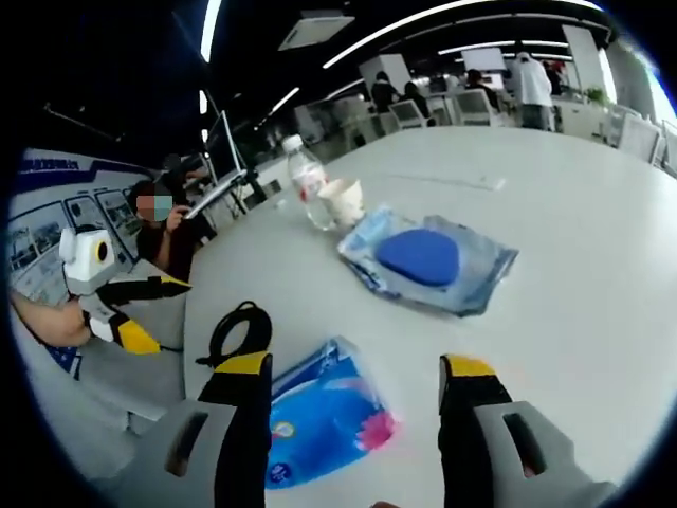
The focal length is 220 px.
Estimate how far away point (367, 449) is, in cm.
11.5
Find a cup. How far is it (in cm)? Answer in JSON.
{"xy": [340, 196], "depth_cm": 29.5}
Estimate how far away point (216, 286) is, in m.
0.41
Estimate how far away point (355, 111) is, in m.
4.39
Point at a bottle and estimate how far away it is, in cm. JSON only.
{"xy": [309, 177], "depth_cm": 34.3}
